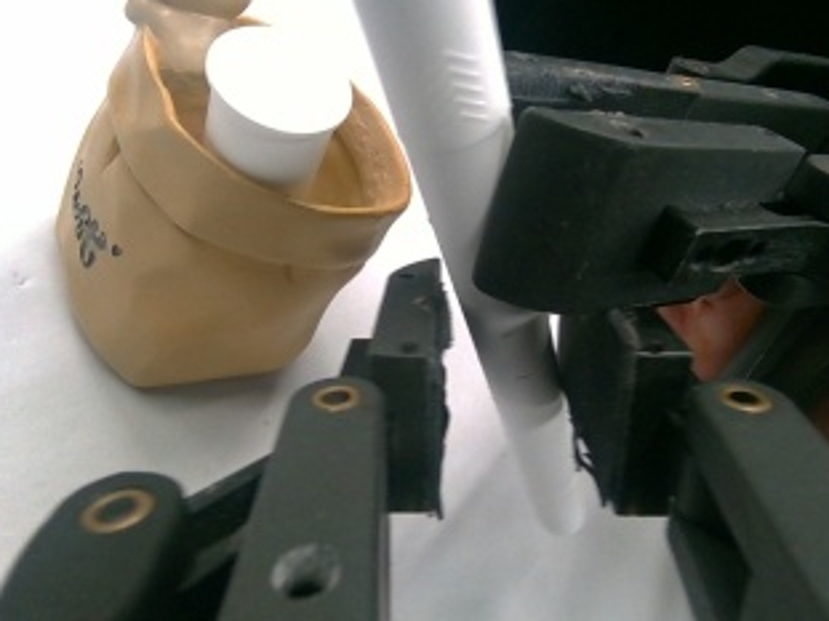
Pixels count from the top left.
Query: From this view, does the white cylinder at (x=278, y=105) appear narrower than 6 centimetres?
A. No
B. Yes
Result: B
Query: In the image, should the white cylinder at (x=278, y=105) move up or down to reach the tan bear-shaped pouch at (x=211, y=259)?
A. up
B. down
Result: B
